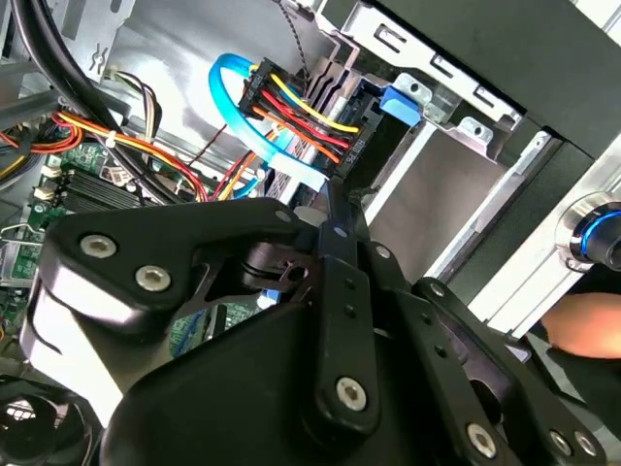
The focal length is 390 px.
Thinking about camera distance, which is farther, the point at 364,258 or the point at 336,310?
the point at 364,258

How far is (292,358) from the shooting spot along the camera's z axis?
0.246 feet

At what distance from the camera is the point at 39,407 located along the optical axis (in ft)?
1.07

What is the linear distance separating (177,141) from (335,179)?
0.20m

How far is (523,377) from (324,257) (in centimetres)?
5.6

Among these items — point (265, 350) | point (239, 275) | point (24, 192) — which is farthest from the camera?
point (24, 192)

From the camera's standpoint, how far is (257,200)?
0.376ft

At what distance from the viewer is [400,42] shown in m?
0.14

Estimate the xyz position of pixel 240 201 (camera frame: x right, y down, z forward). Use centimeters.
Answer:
(-2.0, -0.8, 11.0)

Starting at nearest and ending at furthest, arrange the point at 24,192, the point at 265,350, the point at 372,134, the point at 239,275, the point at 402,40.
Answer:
the point at 265,350 → the point at 239,275 → the point at 402,40 → the point at 372,134 → the point at 24,192

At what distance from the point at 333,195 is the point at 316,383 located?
9.4 centimetres

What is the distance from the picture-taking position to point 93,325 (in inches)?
2.76

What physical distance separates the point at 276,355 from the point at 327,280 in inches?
0.91

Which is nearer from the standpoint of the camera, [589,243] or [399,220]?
[399,220]

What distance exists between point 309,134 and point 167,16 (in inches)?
7.34

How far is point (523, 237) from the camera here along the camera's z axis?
177mm

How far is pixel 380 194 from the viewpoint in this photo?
0.18m

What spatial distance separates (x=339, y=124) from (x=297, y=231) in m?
0.07

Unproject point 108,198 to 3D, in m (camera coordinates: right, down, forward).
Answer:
(-0.163, -0.026, 0.308)

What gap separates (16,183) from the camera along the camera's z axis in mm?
310

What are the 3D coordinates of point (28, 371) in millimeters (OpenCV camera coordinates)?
(-261, 131, 353)

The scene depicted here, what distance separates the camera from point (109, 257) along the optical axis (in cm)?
7.1

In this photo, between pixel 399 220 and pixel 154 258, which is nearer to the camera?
pixel 154 258
